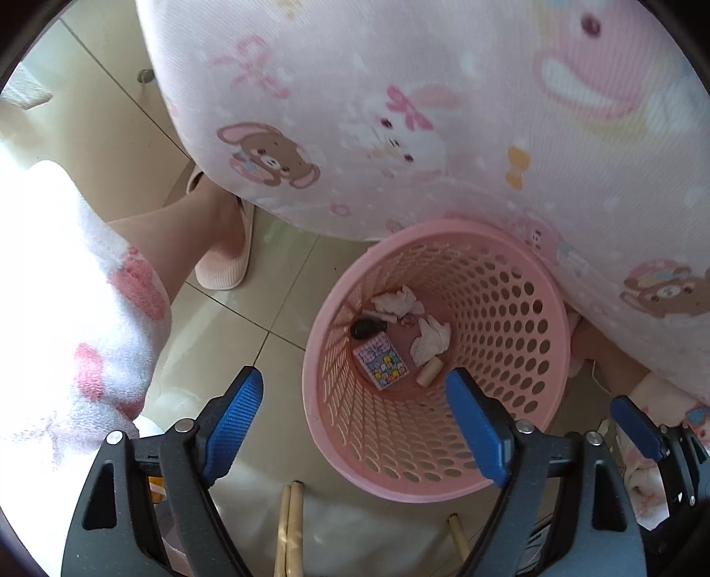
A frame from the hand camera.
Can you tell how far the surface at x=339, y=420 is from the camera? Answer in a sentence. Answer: From where the picture was taken, the surface at x=339, y=420 is about 22.6 centimeters away.
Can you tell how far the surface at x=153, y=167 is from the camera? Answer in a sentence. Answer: From where the picture was taken, the surface at x=153, y=167 is about 26.9 centimeters away.
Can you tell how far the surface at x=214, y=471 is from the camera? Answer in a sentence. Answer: From where the picture was taken, the surface at x=214, y=471 is about 6.0 centimeters away.
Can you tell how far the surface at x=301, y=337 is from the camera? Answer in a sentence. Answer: From where the picture was taken, the surface at x=301, y=337 is about 40.4 centimeters away.
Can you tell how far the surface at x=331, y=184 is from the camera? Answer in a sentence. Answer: From where the picture was taken, the surface at x=331, y=184 is about 21.1 centimeters away.
